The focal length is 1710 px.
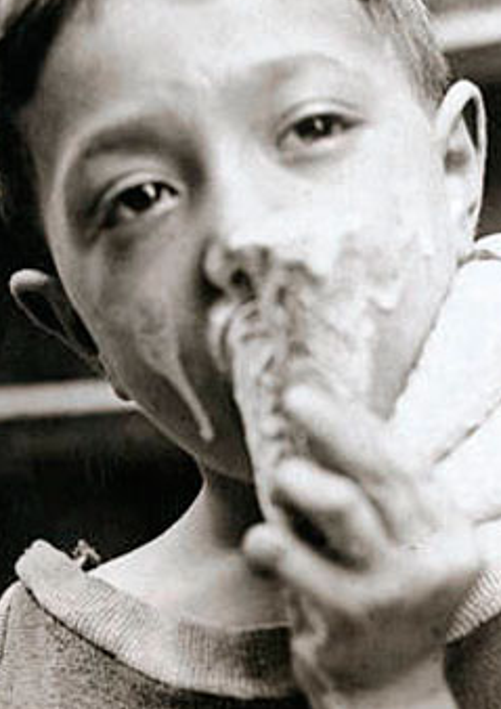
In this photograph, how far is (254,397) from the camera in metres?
0.52

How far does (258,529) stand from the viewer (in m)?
0.49

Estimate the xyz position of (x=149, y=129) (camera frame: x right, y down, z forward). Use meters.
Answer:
(-0.03, -0.07, 0.54)

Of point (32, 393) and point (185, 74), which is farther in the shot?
point (32, 393)

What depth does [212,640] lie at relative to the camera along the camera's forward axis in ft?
1.89

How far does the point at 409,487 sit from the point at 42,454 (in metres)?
0.22

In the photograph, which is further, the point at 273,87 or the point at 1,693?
the point at 1,693

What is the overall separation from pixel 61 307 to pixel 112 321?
0.06 meters

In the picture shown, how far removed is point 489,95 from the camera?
599 millimetres

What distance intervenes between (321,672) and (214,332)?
0.11 m

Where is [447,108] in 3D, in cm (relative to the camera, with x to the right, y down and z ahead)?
(7, -8, 57)

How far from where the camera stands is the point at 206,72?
0.53 m

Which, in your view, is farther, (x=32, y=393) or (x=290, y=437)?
(x=32, y=393)

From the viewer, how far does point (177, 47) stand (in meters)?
0.53

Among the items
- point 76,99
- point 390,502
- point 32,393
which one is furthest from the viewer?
point 32,393

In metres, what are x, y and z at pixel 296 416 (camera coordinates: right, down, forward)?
(0.01, 0.02, 0.49)

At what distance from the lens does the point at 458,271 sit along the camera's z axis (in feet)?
1.84

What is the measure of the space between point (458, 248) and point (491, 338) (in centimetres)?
4

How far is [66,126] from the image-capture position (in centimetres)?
56

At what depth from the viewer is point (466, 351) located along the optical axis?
1.76ft

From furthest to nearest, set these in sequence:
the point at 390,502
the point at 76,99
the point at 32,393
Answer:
the point at 32,393 > the point at 76,99 > the point at 390,502

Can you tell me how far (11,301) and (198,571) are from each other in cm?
14

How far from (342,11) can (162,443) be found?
0.18 m
